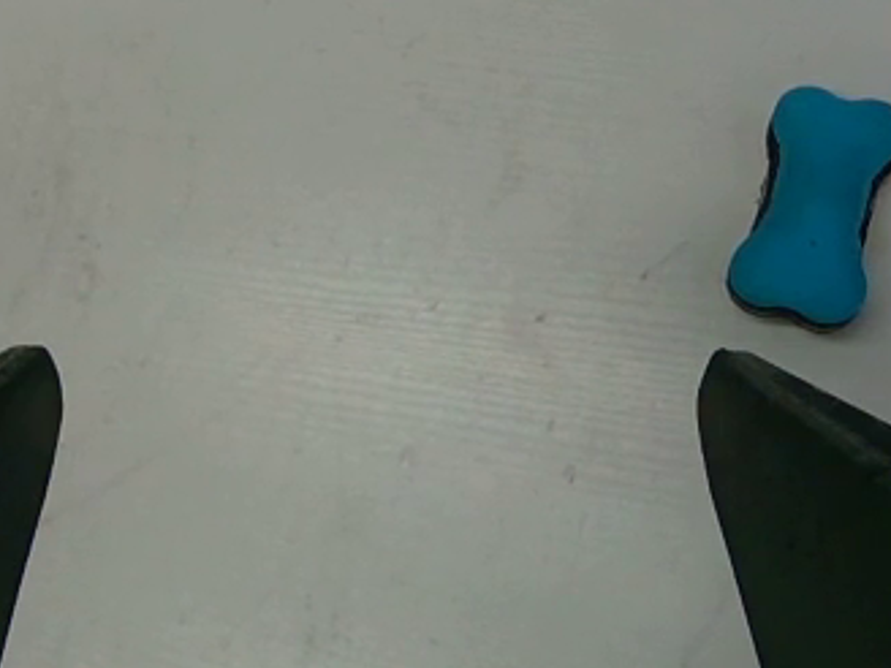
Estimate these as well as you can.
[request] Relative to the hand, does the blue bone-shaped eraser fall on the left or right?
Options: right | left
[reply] right
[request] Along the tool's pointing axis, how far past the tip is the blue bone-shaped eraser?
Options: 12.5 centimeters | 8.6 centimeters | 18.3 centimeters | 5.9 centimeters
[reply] 12.5 centimeters
